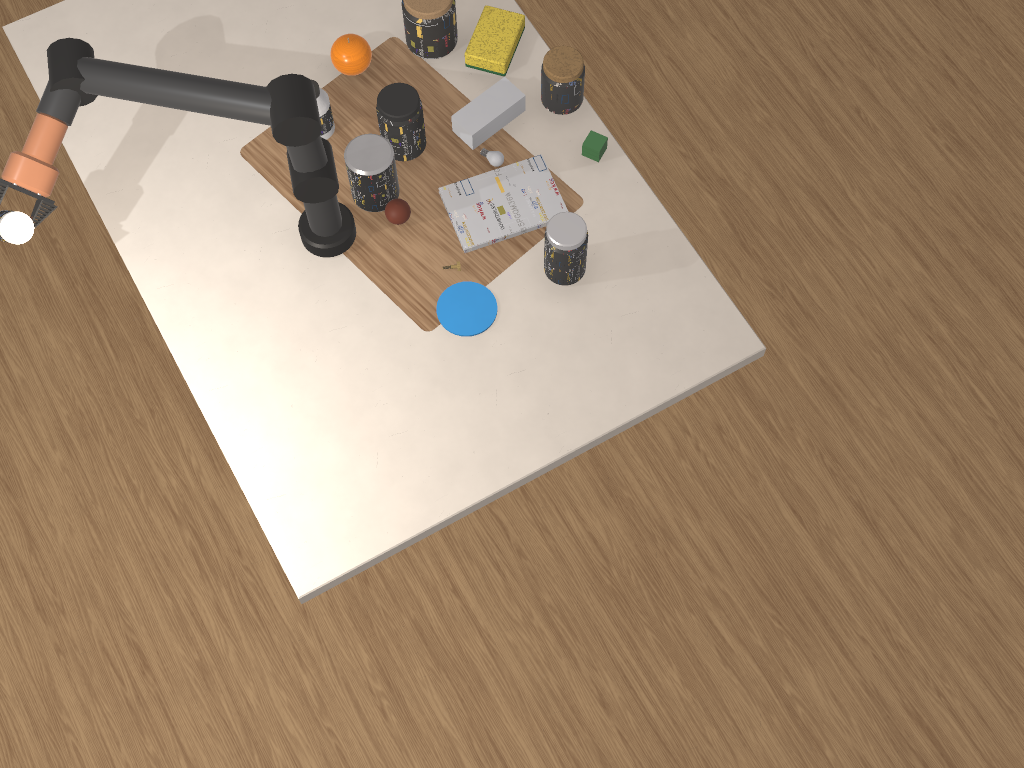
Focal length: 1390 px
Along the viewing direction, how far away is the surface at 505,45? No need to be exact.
It's about 2.2 m away.
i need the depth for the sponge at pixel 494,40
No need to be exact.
The depth is 2.2 m.
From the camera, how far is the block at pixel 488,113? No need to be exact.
It's 2.2 m away.
